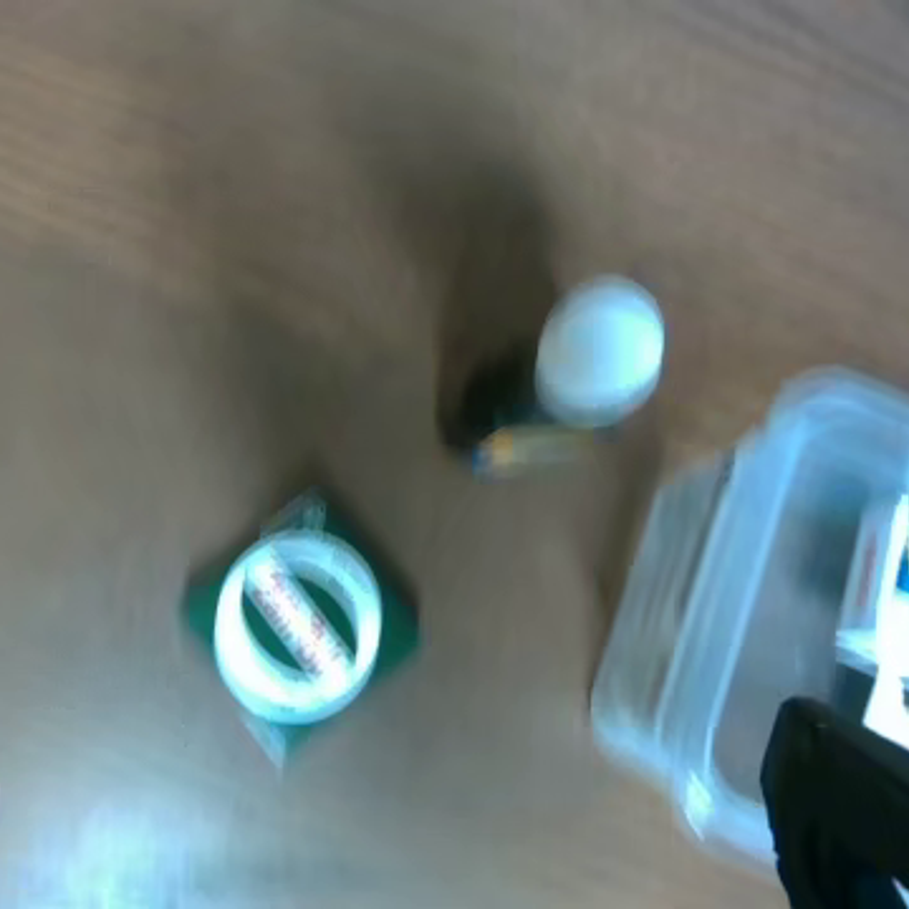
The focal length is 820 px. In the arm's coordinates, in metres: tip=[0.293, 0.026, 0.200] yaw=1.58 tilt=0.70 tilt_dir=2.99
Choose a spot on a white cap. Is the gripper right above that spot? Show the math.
White cap: pixel (599, 352)
Where the gripper would land: (282, 682)
Error right in the image ≈ 0.080 m
Error up in the image ≈ 0.088 m
Image right, in the arm's axes = (cos(yaw), sin(yaw)) = (cos(1.58), sin(1.58)) = (-0.009, 1.000)
Image up, in the arm's axes = (-sin(yaw), cos(yaw)) = (-1.000, -0.009)
Move = error right · image right + error up · image up = 0.080 · (-0.009, 1.000) + 0.088 · (-1.000, -0.009) = (-0.089, 0.079) m
New position = tip + move = (0.293, 0.026) + (-0.089, 0.079) = (0.204, 0.105) m
Distance to move = √((-0.089)² + 0.079²) = 0.119 m
Lined up (within 0.02 m)? 0.119 ≥ 0.02, so no
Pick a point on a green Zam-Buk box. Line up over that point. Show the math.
Green Zam-Buk box: pixel (304, 609)
Where the gripper would land: (282, 682)
Error right in the image ≈ 0.007 m
Error up in the image ≈ 0.024 m
Image right, in the arm's axes = (cos(yaw), sin(yaw)) = (cos(1.58), sin(1.58)) = (-0.009, 1.000)
Image up, in the arm's axes = (-sin(yaw), cos(yaw)) = (-1.000, -0.009)
Move = error right · image right + error up · image up = 0.007 · (-0.009, 1.000) + 0.024 · (-1.000, -0.009) = (-0.024, 0.007) m
New position = tip + move = (0.293, 0.026) + (-0.024, 0.007) = (0.269, 0.033) m
Distance to move = √((-0.024)² + 0.007²) = 0.025 m
Lined up before the move (within 0.02 m)? 0.025 ≥ 0.02, so no
